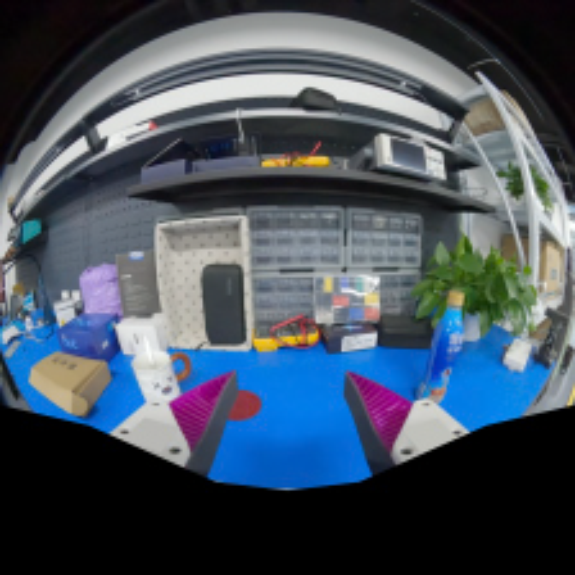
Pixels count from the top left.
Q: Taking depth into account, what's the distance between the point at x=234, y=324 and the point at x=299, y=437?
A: 34.7 cm
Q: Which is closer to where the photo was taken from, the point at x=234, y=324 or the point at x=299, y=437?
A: The point at x=299, y=437
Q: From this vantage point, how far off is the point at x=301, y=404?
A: 37.8 cm
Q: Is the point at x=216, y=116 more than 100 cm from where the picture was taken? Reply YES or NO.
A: NO
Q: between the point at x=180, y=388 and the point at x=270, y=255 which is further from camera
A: The point at x=270, y=255
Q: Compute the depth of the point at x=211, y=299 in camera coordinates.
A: 55.4 cm
